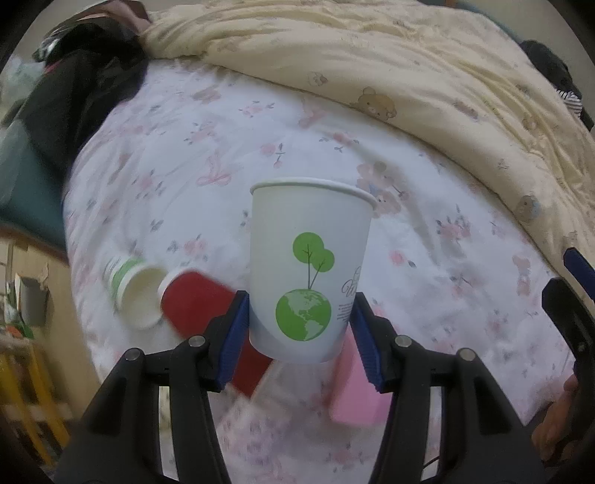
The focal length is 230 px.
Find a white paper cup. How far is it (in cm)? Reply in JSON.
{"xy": [311, 226], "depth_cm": 9.0}
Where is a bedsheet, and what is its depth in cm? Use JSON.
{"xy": [158, 187], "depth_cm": 27.0}
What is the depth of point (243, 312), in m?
0.100
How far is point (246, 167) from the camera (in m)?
0.283
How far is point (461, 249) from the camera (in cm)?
24.3
